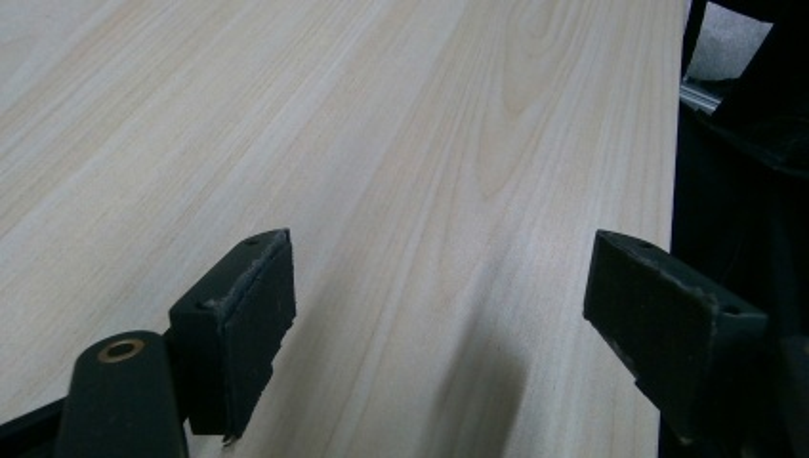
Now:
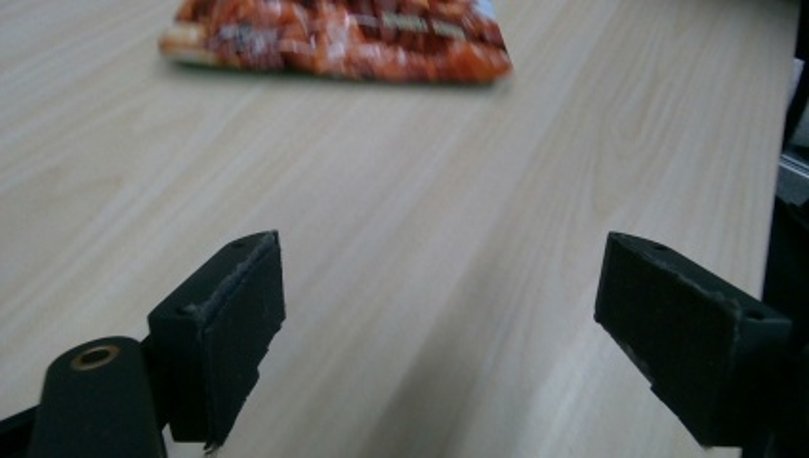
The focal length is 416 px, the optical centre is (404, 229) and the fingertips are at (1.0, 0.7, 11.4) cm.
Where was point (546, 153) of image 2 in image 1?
[452, 56]
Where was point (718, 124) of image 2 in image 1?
[623, 21]
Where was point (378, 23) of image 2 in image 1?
out of view
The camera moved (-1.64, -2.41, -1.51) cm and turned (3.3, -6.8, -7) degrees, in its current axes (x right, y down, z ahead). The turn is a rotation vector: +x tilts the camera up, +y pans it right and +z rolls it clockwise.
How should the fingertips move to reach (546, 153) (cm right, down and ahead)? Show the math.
In image 1: (452, 56)
Lens distortion: small
Corrected for the turn = (452, 56) rotated by (-3.3, 6.8, 7) degrees = (521, 90)
Shift in y = 90 - 153 = -63 px
Pixels from centre = 90 - 229 = -139 px
Depth = (focal length * move down - pixels from centre * move ahead) / shift = (416 * (-2.41) - (-139) * (-1.51)) / (-63) = (-1002.56 - 209.89) / (-63) = -1212.45 / (-63) = 19.2 cm
Right of the camera = (x - centre x) * depth / focal length = (546 - 404) * 19.2 / 416 = 6.6 cm
Down from the camera = (y - centre y) * depth / focal length = (153 - 229) * 19.2 / 416 = -3.5 cm
Offset = (right, down, depth) - fingertips = (6.6, -3.5, 19.2) - (1.0, 0.7, 11.4) = (5.6, -4.2, 7.8) cm
Between the fingers? no
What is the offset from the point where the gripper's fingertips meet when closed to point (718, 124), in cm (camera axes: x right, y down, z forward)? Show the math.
In image 1: (623, 21)
Lens distortion: small
Corrected for the turn = (623, 21) rotated by (-3.3, 6.8, 7) degrees = (708, 68)
Shift in y = 68 - 124 = -56 px
Pixels from centre = 68 - 229 = -161 px
Depth = (focal length * move down - pixels from centre * move ahead) / shift = (416 * (-2.41) - (-161) * (-1.51)) / (-56) = (-1002.56 - 243.11) / (-56) = -1245.67 / (-56) = 22.2 cm
Right of the camera ~ 17.0 cm
Down from the camera ~ -5.6 cm
Offset = (right, down, depth) - fingertips = (17.0, -5.6, 22.2) - (1.0, 0.7, 11.4) = (16.0, -6.3, 10.8) cm
Between the fingers? no
